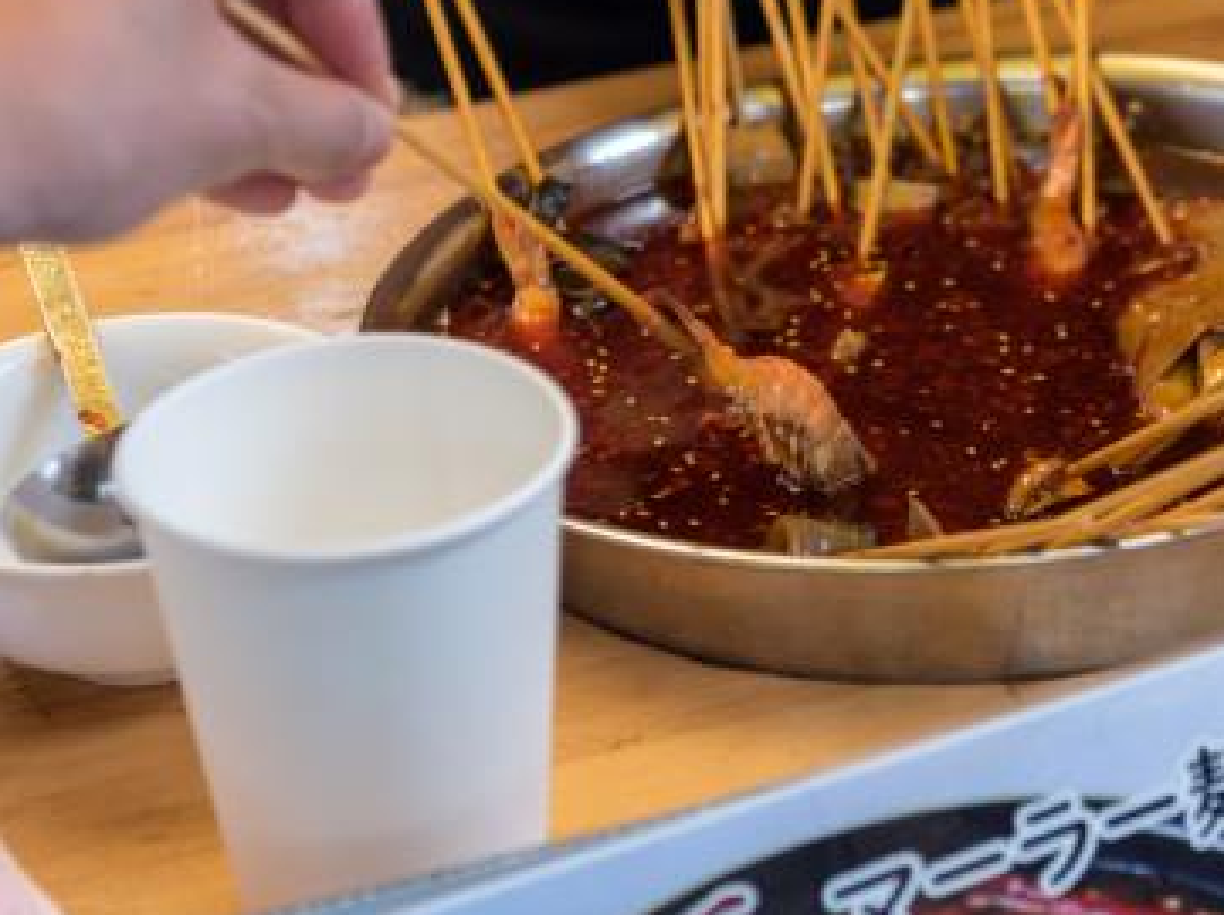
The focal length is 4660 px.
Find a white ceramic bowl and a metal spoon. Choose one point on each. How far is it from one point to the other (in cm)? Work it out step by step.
White ceramic bowl: pixel (1, 442), depth ≈ 90.1 cm
Metal spoon: pixel (86, 465), depth ≈ 89.2 cm
Difference in the image plane ≈ 1.9 cm
Depth difference = 90.1 − 89.2 = 0.9 cm
Distance = √(difference in the image plane² + depth difference²) = √(1.9² + 0.9²) = 2.1 cm
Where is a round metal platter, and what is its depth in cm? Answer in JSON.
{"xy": [1025, 584], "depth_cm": 87.1}
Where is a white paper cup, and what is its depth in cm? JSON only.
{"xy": [361, 601], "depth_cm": 76.8}
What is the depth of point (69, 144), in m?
0.758
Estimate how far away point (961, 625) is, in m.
0.880
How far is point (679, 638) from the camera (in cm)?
90.1
